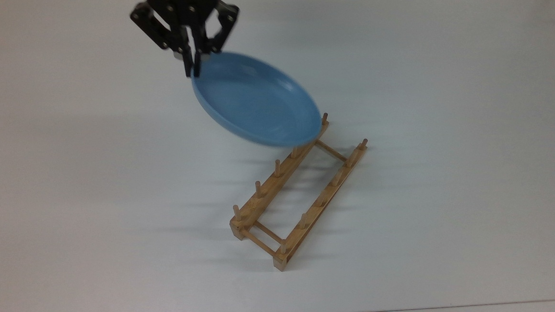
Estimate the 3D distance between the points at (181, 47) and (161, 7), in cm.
5.4
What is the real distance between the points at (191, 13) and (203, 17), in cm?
1.7
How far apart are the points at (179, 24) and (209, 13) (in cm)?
4.0
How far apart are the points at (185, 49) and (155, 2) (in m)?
0.070
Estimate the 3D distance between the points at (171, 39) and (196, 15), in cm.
5.9
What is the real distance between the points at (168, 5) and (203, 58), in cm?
8.4
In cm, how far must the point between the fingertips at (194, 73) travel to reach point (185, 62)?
2.7
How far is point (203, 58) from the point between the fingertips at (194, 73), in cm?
3.3
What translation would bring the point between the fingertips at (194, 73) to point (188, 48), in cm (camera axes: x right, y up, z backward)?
-0.4, 3.0, 2.0
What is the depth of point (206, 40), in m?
0.537
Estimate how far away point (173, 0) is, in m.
0.497
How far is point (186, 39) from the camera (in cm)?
55.1
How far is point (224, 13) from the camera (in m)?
0.514
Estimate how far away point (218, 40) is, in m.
0.529
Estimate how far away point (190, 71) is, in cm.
56.9
